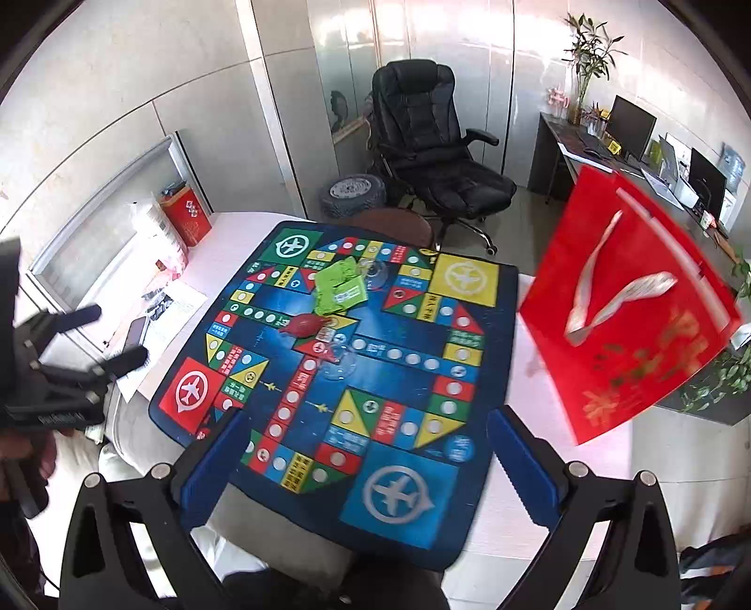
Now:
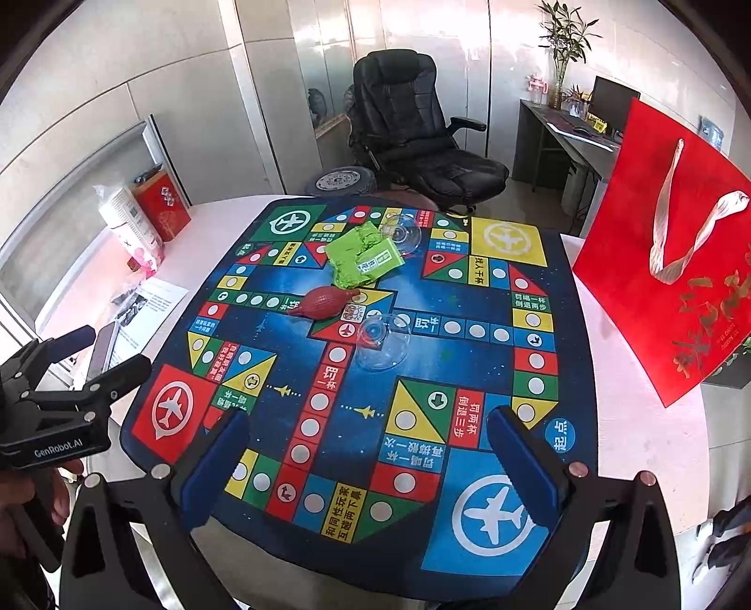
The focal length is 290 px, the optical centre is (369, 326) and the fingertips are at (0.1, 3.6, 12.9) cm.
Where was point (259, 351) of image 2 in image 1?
[256, 355]
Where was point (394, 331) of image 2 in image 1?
[351, 352]
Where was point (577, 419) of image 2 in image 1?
[478, 439]
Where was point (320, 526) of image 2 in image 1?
[280, 479]
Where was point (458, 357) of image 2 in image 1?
[392, 377]
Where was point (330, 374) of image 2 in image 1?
[302, 378]
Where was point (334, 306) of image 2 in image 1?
[312, 328]
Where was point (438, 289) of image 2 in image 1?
[391, 321]
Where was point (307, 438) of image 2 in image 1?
[281, 420]
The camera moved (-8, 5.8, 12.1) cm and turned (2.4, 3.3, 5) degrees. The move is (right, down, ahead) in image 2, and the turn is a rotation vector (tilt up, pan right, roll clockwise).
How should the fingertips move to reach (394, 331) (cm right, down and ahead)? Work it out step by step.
Same point in image 1: (351, 352)
Lens distortion: small
Without the rotation = (351, 352) rotated by (-2.4, -3.3, -5) degrees = (337, 367)
Parallax in x = 337 - 394 = -57 px
Pixels from centre = 337 - 369 = -32 px
Depth = (focal length · move right - pixels from centre · move ahead) / parallax = (290 · (-8) - (-32) · 12.1) / (-57) = (-2320 - (-387.2)) / (-57) = -1932.8 / (-57) = 33.9 cm
Right of the camera = (x - centre x) · depth / focal length = (394 - 369) · 33.9 / 290 = 2.9 cm
Down from the camera = (y - centre y) · depth / focal length = (331 - 326) · 33.9 / 290 = 0.6 cm
Offset = (right, down, depth) - fingertips = (2.9, 0.6, 33.9) - (0.1, 3.6, 12.9) = (2.8, -3.0, 21.0) cm
Would the fingertips close on that exact spot? no
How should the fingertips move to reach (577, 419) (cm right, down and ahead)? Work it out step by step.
Same point in image 1: (478, 439)
Lens distortion: too large to triangulate
Depth by eye ≈ 24.1 cm
Right of the camera ≈ 22.3 cm
Down from the camera ≈ 10.0 cm
Offset = (right, down, depth) - fingertips = (22.3, 10.0, 24.1) - (0.1, 3.6, 12.9) = (22.2, 6.4, 11.2) cm
Would the fingertips close on that exact spot? no
